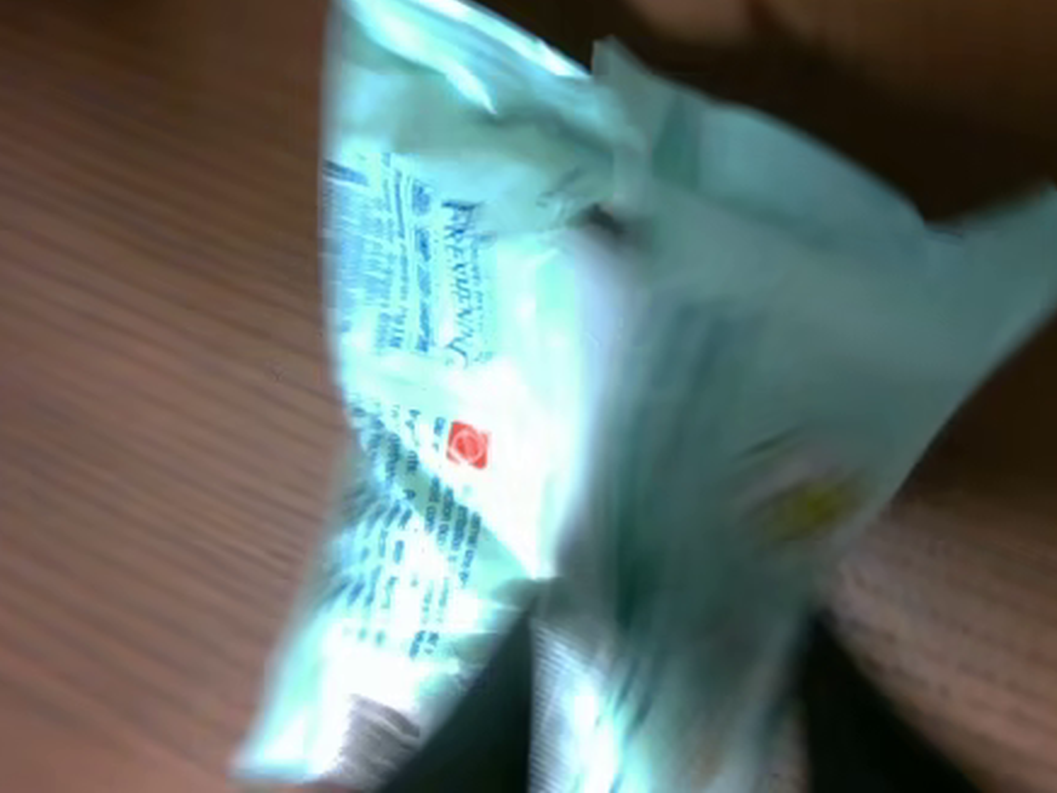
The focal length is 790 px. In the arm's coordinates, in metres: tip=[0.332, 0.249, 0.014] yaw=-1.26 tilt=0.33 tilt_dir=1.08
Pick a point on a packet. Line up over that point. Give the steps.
Packet: at (665, 331)
Spot straight below the gripper: (682, 552)
Error right in the picture: about 0.003 m
Error up in the picture: about 0.040 m
Picture right, in the arm's axes = (cos(yaw), sin(yaw)) = (cos(-1.26), sin(-1.26)) = (0.306, -0.952)
Picture up, in the arm's axes = (-sin(yaw), cos(yaw)) = (0.952, 0.306)
Move = error right * picture right + error up * picture up = 0.003 * (0.306, -0.952) + 0.040 * (0.952, 0.306) = (0.039, 0.009) m
Goal = tip + move = (0.332, 0.249) + (0.039, 0.009) = (0.371, 0.258) m
Length of the move = sqrt(0.039^2 + 0.009^2) = 0.040 m
Lined up before the move (within 0.02 m)? 0.040 >= 0.02, so no
